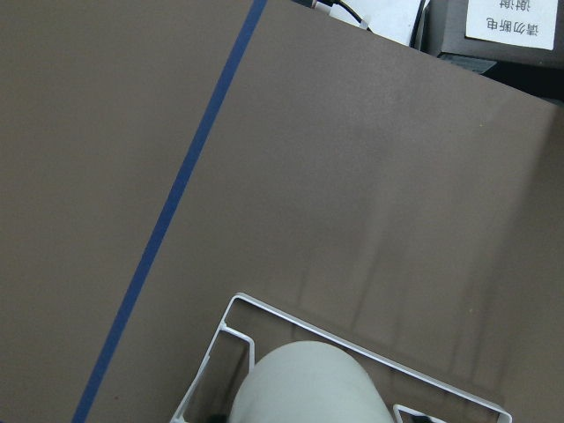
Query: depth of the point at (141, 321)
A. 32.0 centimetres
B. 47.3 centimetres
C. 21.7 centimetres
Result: A.
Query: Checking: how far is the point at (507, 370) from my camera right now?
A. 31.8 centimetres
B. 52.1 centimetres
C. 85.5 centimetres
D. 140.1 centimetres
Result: A.
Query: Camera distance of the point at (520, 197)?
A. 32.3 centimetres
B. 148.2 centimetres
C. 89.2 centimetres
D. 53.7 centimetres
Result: A.
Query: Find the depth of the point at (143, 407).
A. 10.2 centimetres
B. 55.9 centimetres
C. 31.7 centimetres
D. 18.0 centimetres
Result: C.
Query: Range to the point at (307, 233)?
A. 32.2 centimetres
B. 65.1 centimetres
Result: A.
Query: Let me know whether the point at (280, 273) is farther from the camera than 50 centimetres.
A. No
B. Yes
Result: A.
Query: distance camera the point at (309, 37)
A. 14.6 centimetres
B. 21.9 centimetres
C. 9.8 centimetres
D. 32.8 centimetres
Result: D.
